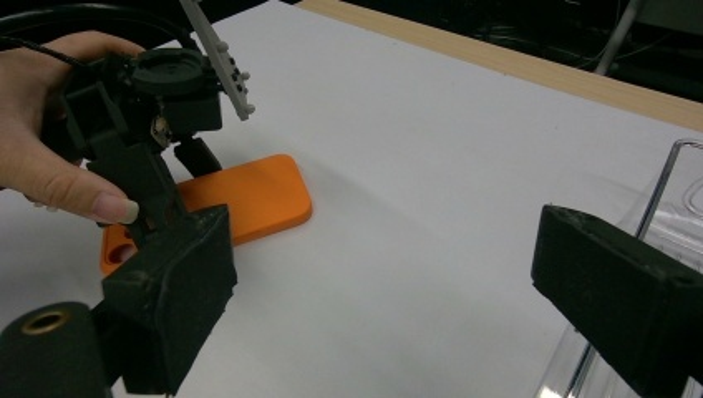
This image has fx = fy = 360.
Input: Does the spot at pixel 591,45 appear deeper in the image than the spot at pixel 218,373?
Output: yes
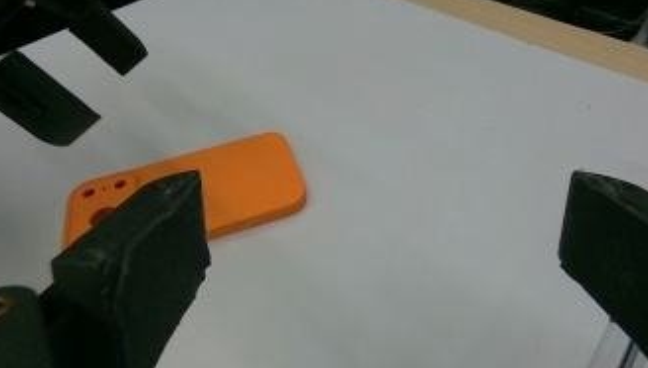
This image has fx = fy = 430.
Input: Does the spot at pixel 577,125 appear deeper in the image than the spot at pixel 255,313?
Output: yes
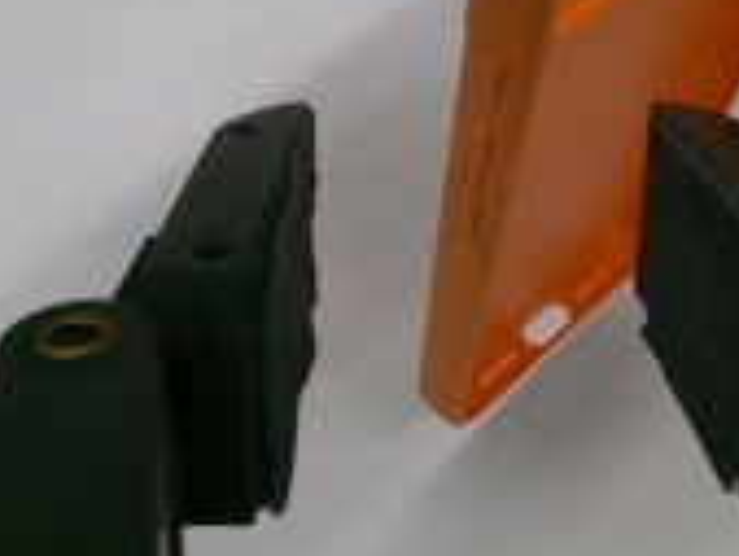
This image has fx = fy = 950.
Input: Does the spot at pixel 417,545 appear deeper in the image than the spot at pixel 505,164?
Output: yes
